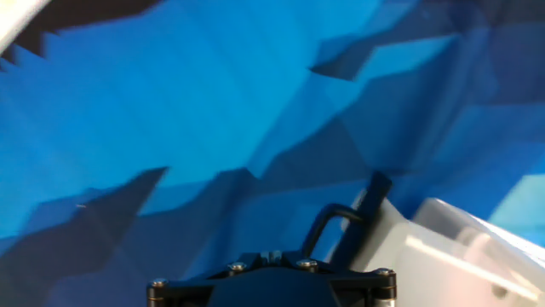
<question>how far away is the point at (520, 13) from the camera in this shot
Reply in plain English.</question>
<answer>Measured from the camera, the point at (520, 13) is 38.9 centimeters away.</answer>
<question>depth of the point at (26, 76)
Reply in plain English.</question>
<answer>From the lens, the point at (26, 76) is about 40.0 centimeters away.</answer>
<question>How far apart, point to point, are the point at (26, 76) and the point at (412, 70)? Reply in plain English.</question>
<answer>The vector from the point at (26, 76) to the point at (412, 70) has a length of 40.1 centimeters.</answer>
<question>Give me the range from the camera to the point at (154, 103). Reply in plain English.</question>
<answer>The picture puts the point at (154, 103) at a depth of 40.6 centimeters.</answer>
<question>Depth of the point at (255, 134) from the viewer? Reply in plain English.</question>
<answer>From the lens, the point at (255, 134) is about 41.4 centimeters away.</answer>
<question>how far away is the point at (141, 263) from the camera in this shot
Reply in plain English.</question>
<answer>The point at (141, 263) is at a depth of 44.3 centimeters.</answer>
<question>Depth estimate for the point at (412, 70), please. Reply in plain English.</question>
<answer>The point at (412, 70) has a depth from the camera of 40.1 centimeters.</answer>
